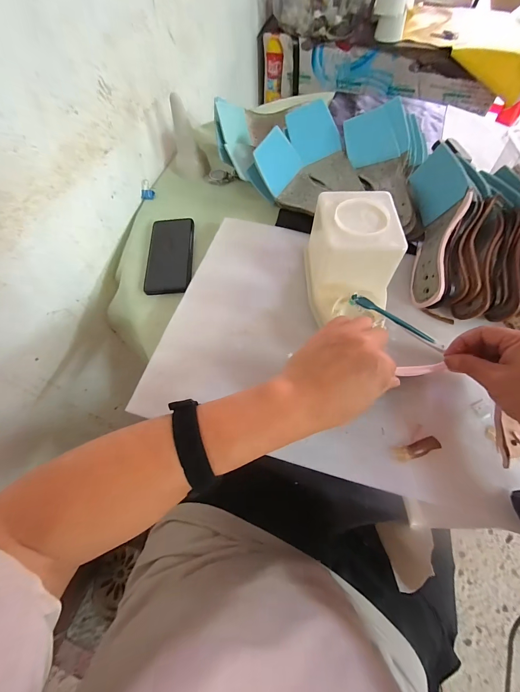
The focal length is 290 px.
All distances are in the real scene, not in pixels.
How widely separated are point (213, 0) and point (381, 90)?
0.519 m

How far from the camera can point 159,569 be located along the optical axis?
0.408 metres

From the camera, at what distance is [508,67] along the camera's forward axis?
753 mm

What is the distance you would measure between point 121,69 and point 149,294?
36.5 centimetres

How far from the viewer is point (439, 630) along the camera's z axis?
0.414m

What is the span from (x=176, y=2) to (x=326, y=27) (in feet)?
1.626

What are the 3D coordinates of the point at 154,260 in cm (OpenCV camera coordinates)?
(-18.2, -14.8, 50.4)

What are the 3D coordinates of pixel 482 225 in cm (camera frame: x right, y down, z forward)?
(32.3, -17.6, 42.5)

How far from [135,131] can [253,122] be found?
0.222 meters

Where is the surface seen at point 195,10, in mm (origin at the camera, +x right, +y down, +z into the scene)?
(-131, -682, 593)

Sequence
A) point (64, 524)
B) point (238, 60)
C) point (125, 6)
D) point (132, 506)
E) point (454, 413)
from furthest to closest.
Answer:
point (238, 60)
point (125, 6)
point (454, 413)
point (132, 506)
point (64, 524)

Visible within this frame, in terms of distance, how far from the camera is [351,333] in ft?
0.914

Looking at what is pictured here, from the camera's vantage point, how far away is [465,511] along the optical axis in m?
0.315

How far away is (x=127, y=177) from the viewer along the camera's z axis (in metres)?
0.543

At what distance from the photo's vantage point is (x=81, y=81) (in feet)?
1.358

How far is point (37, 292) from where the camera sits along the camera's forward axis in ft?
1.454

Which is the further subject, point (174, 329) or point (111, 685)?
point (174, 329)

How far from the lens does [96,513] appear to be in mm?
218

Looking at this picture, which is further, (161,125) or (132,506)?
(161,125)

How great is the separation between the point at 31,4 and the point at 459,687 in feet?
5.039

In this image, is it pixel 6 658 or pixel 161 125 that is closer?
pixel 6 658

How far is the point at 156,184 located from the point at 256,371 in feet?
1.595

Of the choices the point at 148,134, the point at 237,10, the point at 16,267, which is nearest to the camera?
the point at 16,267
